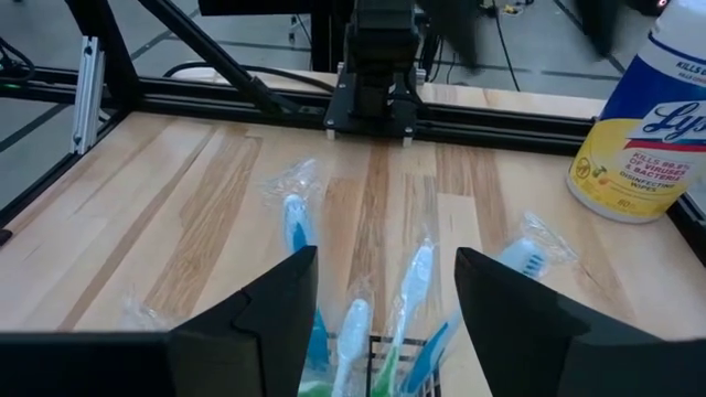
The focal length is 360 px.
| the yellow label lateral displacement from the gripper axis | 27.8 cm right. |
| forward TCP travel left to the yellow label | 25.8 cm. |
